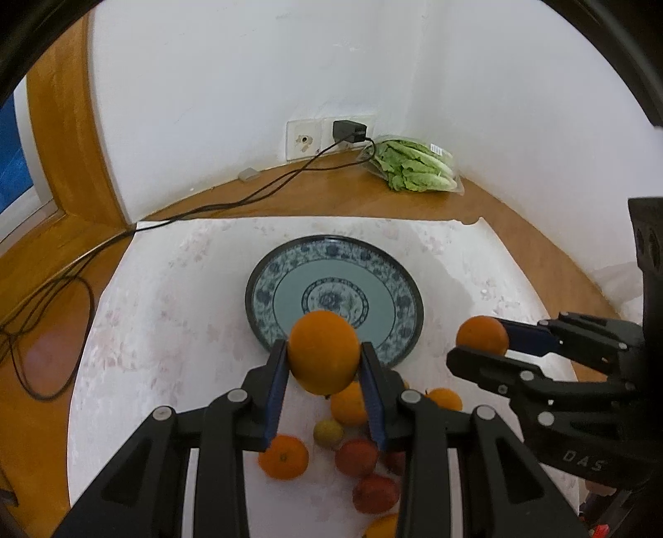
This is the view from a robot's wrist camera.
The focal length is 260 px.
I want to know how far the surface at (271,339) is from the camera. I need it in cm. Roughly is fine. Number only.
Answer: 21
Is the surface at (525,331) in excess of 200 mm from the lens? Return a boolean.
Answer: false
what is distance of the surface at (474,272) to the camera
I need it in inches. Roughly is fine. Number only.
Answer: 12
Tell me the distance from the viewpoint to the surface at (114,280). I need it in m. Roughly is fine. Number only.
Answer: 0.25
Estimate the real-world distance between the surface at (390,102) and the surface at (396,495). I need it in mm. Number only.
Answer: 778
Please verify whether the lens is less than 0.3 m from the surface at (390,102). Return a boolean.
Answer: false
